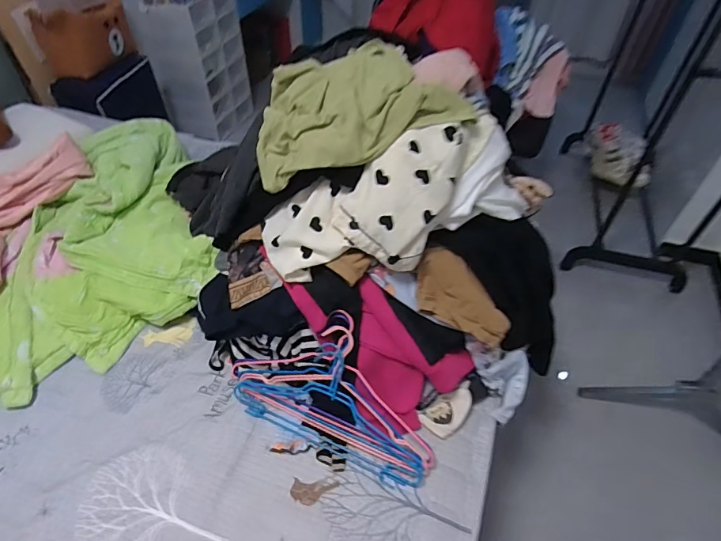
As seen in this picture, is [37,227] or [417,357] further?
[37,227]

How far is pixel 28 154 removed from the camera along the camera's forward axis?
1.322 metres

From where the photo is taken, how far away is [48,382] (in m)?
0.884

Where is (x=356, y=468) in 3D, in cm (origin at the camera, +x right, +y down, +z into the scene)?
(-1.0, 36.1, 80.6)

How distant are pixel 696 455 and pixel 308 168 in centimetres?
146.4

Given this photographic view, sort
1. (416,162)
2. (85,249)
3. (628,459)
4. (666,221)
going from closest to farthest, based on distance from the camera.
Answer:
(416,162), (85,249), (628,459), (666,221)

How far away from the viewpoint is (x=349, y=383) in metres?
0.821

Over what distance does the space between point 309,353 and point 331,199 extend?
29.9 cm

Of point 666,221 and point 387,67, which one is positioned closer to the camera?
point 387,67

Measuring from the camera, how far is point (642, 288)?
187.1 centimetres

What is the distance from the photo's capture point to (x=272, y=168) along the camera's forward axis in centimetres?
75.1

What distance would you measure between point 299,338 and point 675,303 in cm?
168.1

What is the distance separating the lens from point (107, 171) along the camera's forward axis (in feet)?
4.011

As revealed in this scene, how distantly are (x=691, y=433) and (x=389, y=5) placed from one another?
171.0 cm

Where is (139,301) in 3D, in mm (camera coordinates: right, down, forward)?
(-507, 71, 970)

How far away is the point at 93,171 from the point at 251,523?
105.9cm

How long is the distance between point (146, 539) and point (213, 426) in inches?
8.20

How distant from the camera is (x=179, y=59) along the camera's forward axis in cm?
212.5

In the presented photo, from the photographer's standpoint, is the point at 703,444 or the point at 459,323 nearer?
the point at 459,323

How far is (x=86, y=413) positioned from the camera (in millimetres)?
852

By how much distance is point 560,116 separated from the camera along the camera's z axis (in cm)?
249.3

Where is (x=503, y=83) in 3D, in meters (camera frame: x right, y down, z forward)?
(0.554, -0.731, 1.774)

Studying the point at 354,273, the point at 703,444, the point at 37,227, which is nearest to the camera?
the point at 354,273
